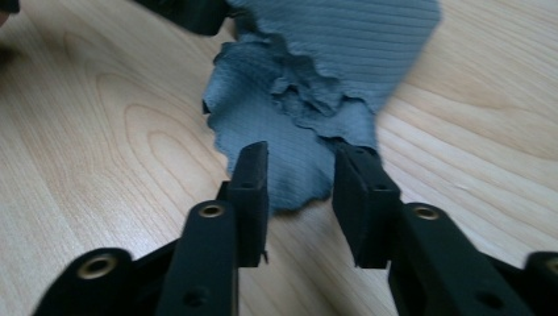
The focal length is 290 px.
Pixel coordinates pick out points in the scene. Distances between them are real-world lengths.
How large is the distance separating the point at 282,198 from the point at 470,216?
0.233 ft

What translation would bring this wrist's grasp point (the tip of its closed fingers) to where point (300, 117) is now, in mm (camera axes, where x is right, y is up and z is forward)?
(0, 22, 1)

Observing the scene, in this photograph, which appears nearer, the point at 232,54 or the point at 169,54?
the point at 232,54

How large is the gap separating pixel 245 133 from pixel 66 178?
8.0cm

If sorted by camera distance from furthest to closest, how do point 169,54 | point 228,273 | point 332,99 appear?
point 169,54, point 332,99, point 228,273

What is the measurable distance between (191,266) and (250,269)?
5.4 cm

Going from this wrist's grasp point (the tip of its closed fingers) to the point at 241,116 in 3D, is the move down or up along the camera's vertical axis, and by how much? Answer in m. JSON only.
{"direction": "up", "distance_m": 0.024}

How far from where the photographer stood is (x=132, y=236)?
0.108m

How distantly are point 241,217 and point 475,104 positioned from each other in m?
0.123

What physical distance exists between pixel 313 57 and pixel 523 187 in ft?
0.319

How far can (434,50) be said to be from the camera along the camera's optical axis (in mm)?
148

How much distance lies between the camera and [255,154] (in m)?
0.085

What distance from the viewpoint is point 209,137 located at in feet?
0.418

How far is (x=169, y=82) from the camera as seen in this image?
0.144 meters

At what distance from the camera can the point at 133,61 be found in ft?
0.500

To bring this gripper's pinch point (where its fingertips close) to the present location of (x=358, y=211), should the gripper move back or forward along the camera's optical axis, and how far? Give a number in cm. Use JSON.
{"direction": "back", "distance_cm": 4.0}

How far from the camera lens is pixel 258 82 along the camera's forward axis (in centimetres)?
12.5

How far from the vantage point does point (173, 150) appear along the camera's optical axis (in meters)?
0.125

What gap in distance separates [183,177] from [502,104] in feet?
0.480

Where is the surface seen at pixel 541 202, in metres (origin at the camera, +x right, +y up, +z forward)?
(0.100, -0.017, 0.108)

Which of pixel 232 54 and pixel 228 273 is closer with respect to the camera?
pixel 228 273

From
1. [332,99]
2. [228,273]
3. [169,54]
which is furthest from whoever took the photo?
[169,54]

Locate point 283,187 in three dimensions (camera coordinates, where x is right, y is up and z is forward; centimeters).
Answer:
(0.2, -1.1, 10.1)

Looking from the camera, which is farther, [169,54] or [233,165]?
[169,54]

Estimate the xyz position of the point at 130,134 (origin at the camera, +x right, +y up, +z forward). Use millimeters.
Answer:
(-67, 10, 130)

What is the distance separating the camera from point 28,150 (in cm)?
12.9

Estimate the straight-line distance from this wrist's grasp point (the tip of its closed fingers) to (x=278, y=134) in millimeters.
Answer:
18
